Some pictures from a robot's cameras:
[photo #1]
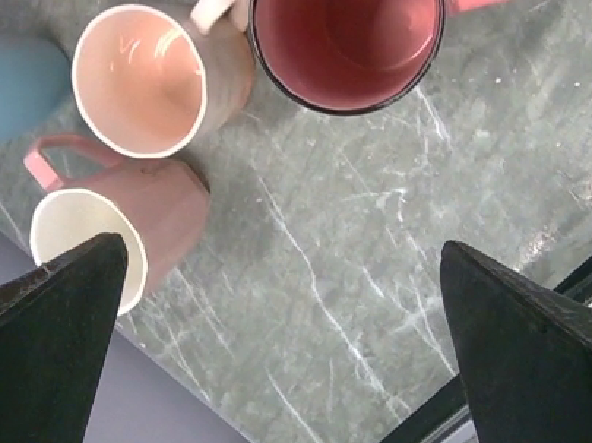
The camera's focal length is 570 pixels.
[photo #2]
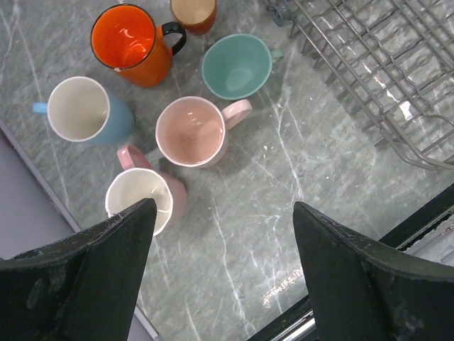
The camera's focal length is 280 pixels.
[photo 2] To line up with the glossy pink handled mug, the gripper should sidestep left.
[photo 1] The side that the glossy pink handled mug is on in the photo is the left.
